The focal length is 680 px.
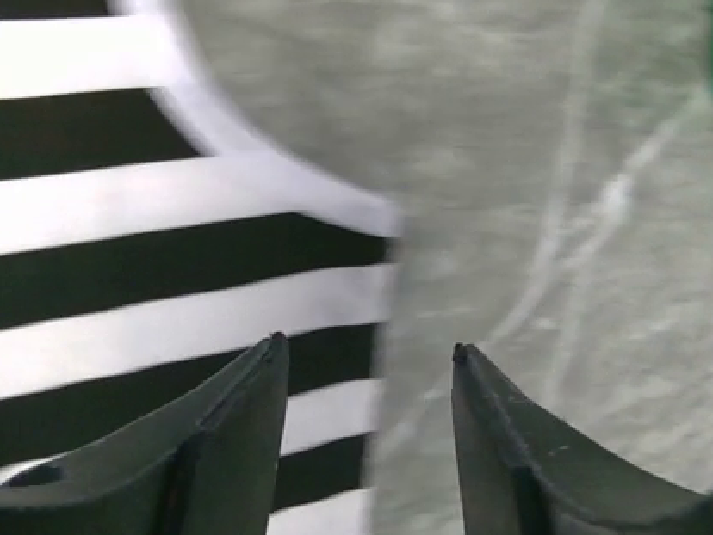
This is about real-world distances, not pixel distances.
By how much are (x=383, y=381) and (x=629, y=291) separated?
0.11 meters

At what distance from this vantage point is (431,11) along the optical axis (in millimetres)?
212

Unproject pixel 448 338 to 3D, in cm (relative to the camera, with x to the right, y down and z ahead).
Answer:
(3.2, 2.5, 23.4)

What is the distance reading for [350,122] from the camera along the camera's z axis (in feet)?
0.68

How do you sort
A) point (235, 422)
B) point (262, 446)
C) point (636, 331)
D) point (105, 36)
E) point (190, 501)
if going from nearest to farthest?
1. point (190, 501)
2. point (235, 422)
3. point (262, 446)
4. point (105, 36)
5. point (636, 331)

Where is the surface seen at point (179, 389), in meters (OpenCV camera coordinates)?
(-0.052, 0.036, 0.203)

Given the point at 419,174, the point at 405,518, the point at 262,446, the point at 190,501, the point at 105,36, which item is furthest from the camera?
the point at 405,518

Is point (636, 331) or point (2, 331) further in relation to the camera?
point (636, 331)

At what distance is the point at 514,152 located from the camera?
23.1cm

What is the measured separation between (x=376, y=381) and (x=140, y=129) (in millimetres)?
108

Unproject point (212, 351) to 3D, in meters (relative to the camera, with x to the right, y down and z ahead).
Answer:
(-0.043, 0.025, 0.205)

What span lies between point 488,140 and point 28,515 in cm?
20.0

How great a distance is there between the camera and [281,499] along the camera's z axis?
8.69 inches

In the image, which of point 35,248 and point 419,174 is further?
point 419,174

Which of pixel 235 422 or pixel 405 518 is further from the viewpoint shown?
pixel 405 518

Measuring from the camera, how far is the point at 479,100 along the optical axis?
22.3 cm

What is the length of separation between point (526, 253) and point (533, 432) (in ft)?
0.51

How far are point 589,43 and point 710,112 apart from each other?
66 millimetres

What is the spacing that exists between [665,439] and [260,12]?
23.6 centimetres

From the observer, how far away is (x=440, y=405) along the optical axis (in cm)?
23.8

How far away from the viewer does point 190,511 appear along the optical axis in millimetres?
85

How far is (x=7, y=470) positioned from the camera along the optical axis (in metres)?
0.19

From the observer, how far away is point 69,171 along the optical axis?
182mm
